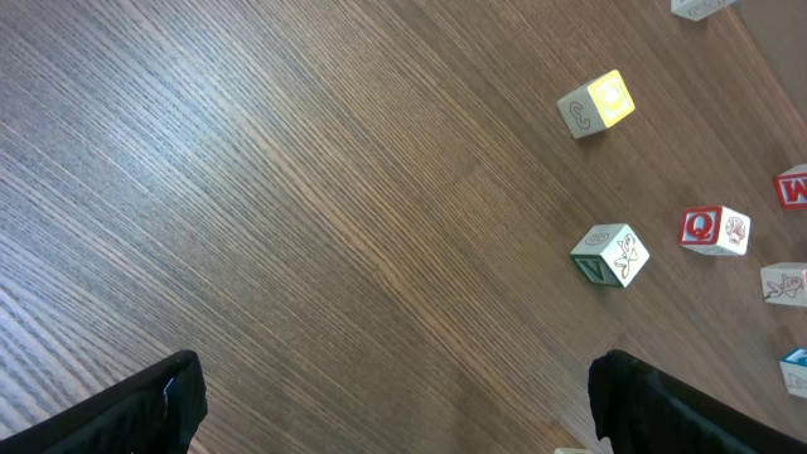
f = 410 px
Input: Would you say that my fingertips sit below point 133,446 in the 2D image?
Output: nope
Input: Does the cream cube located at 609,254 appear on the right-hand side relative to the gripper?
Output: yep
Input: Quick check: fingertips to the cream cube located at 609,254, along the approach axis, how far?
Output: about 15.3 cm
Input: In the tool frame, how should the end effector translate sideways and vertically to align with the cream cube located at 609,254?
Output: right 13.0 cm and down 5.5 cm
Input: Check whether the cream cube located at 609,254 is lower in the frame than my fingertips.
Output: nope
